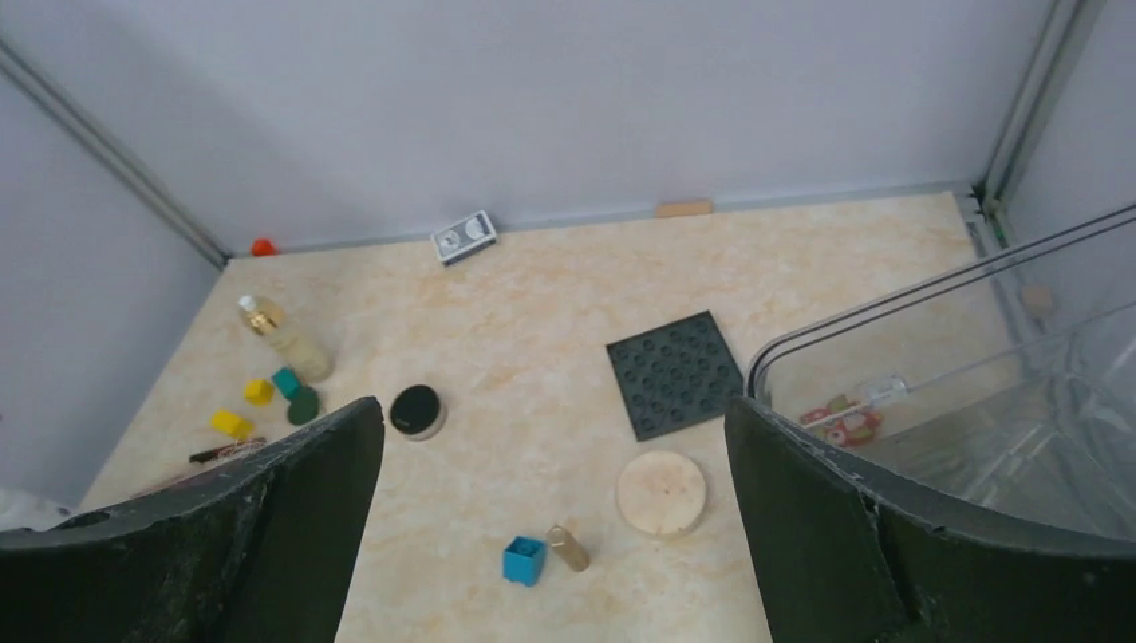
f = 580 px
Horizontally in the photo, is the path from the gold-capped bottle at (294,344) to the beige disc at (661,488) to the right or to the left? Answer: Right.
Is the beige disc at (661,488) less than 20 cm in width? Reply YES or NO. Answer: YES.
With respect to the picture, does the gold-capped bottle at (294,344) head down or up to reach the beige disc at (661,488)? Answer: Down.
